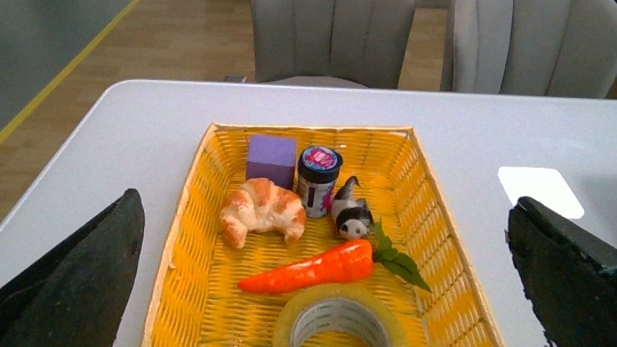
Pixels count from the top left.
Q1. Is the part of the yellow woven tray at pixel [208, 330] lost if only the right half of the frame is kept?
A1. yes

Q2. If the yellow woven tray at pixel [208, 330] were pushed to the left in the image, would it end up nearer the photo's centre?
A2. no

